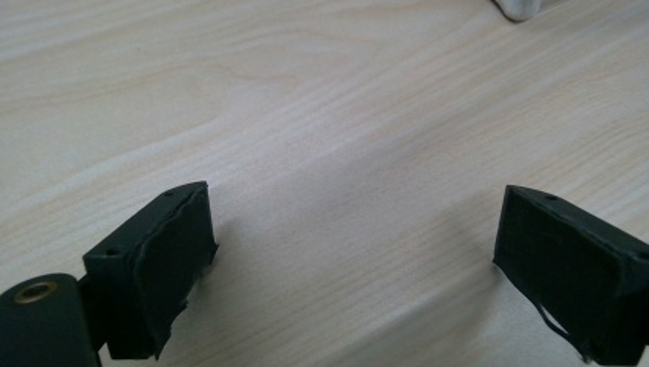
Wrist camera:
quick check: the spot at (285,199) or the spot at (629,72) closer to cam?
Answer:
The spot at (285,199).
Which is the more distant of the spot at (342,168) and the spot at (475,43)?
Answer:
The spot at (475,43).
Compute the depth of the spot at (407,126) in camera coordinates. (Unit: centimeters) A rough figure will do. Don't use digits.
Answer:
Thirteen centimetres.
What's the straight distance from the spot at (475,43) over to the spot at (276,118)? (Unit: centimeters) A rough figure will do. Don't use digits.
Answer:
Ten centimetres.
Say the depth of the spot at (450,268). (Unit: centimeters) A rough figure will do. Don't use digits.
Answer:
Twelve centimetres.
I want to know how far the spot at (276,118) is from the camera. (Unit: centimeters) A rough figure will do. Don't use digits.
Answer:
Thirteen centimetres.
